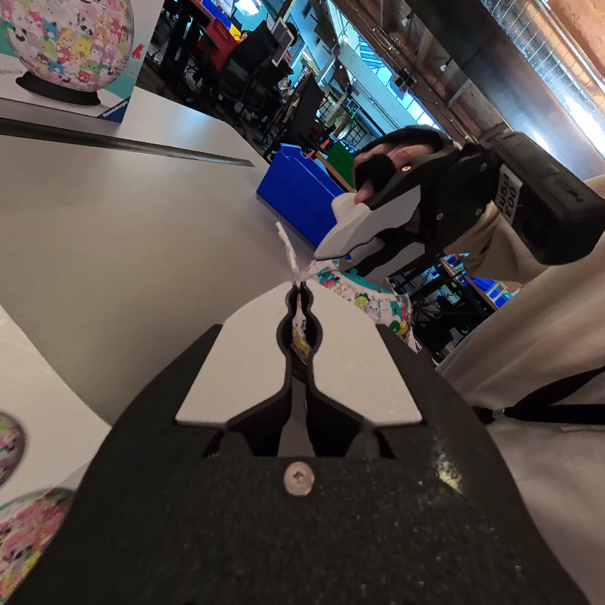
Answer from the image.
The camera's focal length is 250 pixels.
camera range to pixel <151, 141> (metres) ... 0.36
straight-line distance pixel <543, 406> to pixel <280, 47> (metres) ... 3.67
range pixel <210, 51> to pixel <151, 141> (metres) ... 2.70
nearer of pixel <543, 406> and pixel <210, 51> ... pixel <543, 406>
